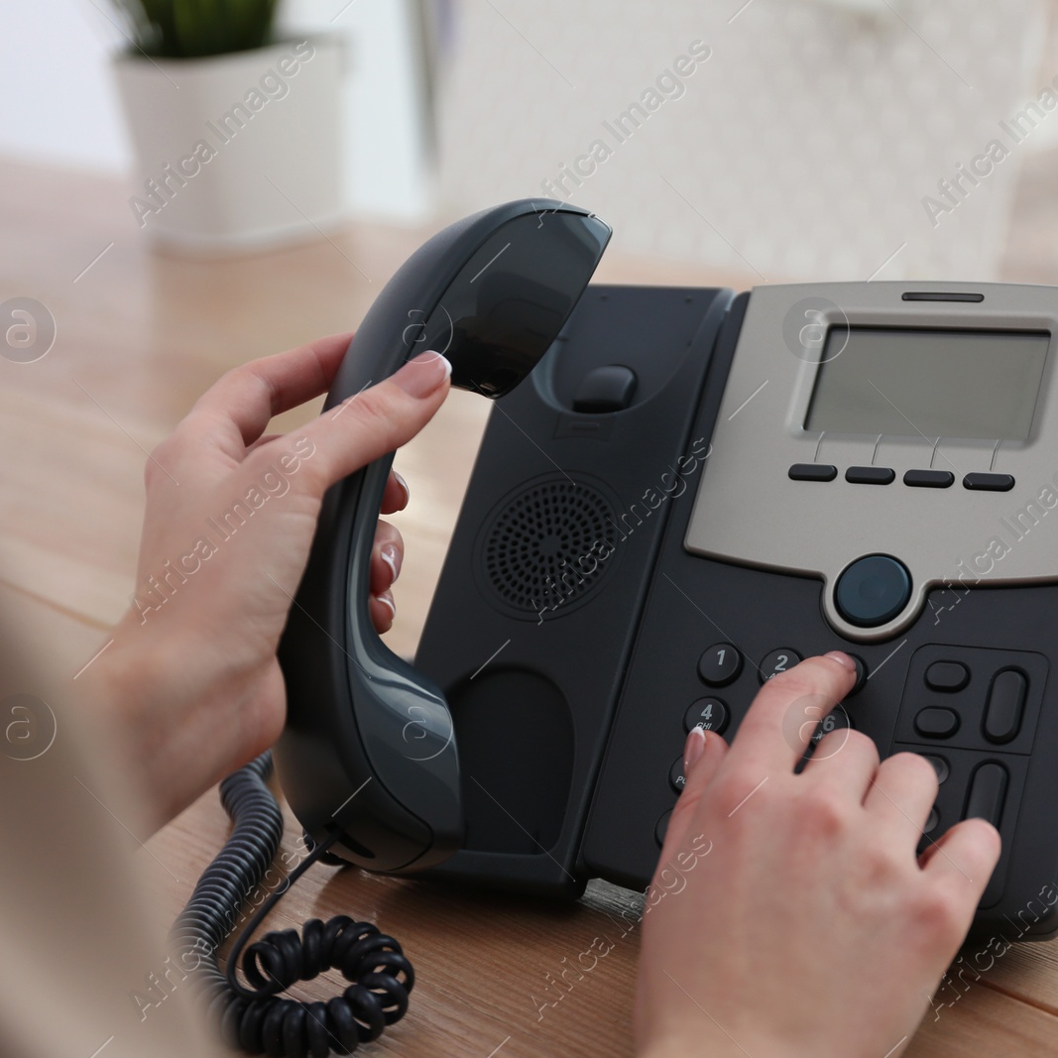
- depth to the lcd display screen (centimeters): 50
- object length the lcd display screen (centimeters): 6
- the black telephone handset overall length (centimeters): 16
